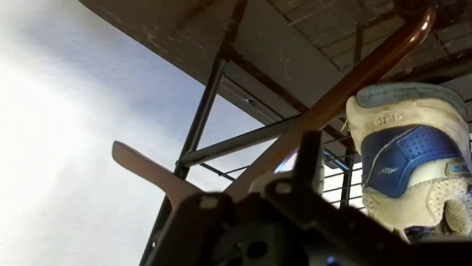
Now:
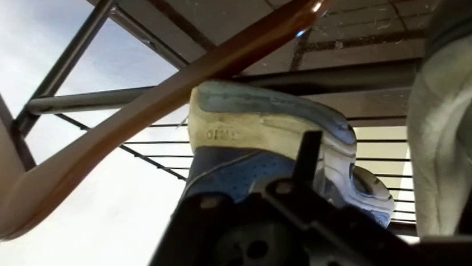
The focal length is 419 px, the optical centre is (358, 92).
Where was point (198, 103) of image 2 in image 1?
[360, 105]
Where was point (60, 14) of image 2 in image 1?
[148, 102]
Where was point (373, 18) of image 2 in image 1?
[436, 40]
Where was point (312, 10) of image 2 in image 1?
[422, 29]
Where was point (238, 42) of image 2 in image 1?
[372, 60]
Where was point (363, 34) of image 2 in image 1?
[428, 56]
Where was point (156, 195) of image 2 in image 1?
hidden
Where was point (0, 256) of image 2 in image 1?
out of view
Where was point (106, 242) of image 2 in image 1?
out of view
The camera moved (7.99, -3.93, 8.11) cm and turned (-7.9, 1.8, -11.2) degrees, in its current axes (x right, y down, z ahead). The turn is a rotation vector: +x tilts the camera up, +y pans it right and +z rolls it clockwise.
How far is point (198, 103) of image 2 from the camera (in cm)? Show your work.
Same point in image 1: (360, 105)
Lens distortion: small
Without the rotation = (360, 105) rotated by (7.9, -1.8, 11.2) degrees = (350, 46)
Shift in x = 350 − 198 = 152 px
Pixels from centre = 350 − 358 = -8 px
Depth = (focal length × move right − pixels from centre × move ahead) ÷ shift = (419 × 7.99 − (-8) × 8.11) ÷ 152 = (3347.81 − (-64.88)) ÷ 152 = 3412.69 ÷ 152 = 22.5 cm
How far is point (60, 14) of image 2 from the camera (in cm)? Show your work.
Same point in image 1: (148, 102)
Lens distortion: small
Without the rotation = (148, 102) rotated by (7.9, -1.8, 11.2) degrees = (136, 0)
Shift in x = 136 − 60 = 76 px
Pixels from centre = 136 − 358 = -222 px
Depth = (focal length × move right − pixels from centre × move ahead) ÷ shift = (419 × 7.99 − (-222) × 8.11) ÷ 76 = (3347.81 − (-1800.42)) ÷ 76 = 5148.23 ÷ 76 = 67.7 cm
